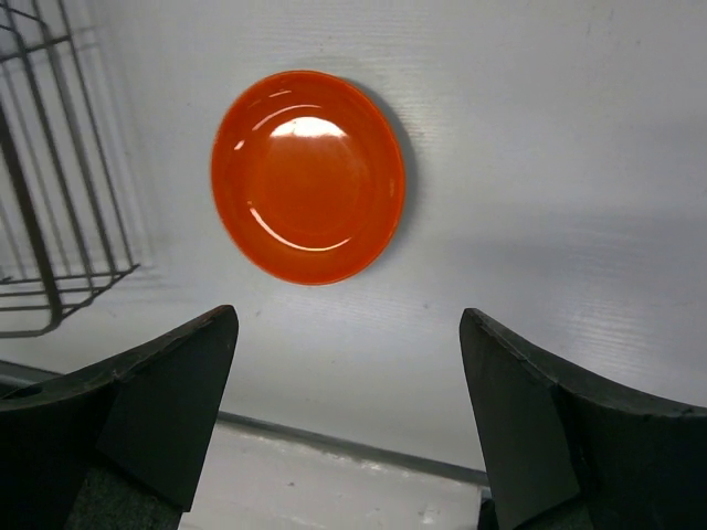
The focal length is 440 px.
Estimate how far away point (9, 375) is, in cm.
49.1
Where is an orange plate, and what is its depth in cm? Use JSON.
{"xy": [307, 177], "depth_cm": 32.4}
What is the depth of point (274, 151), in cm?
32.6
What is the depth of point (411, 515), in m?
0.37
